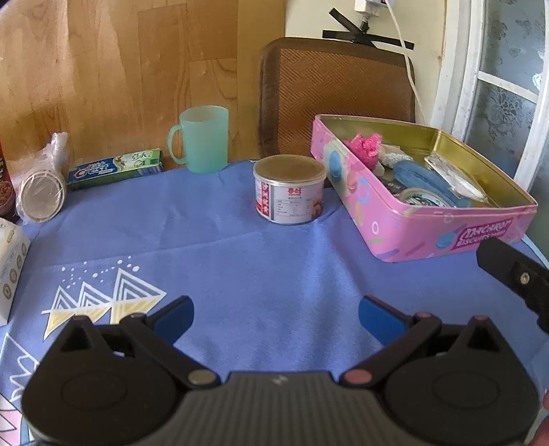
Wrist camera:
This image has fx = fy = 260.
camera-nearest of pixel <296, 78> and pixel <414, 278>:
Pixel <414, 278>
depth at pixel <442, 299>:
0.209 meters
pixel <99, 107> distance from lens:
0.382 meters
